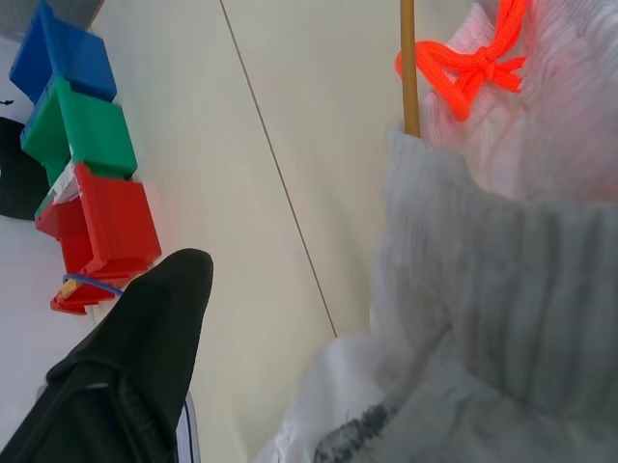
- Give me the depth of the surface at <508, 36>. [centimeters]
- 16.3 cm
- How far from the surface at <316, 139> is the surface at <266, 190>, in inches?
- 2.5 in
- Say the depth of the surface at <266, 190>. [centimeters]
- 33.5 cm
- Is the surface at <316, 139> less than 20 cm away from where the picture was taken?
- no
